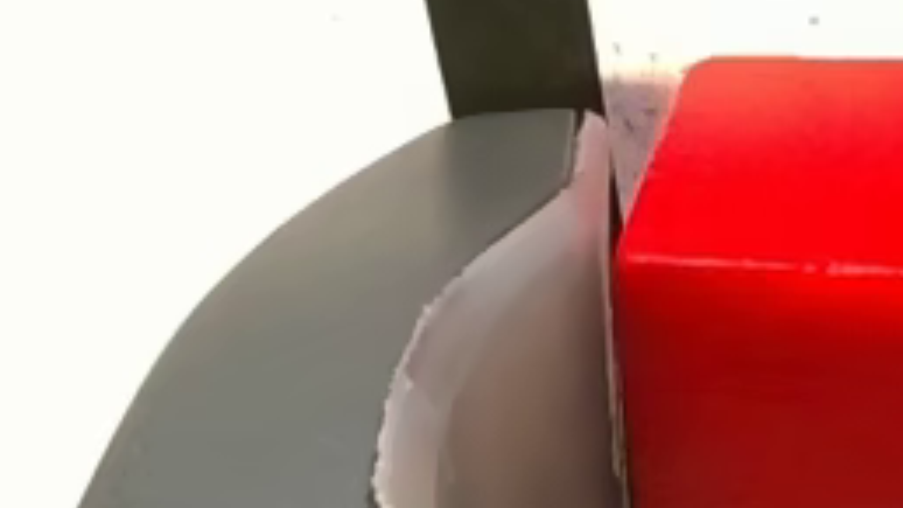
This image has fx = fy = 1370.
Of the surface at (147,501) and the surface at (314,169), the surface at (314,169) is lower.
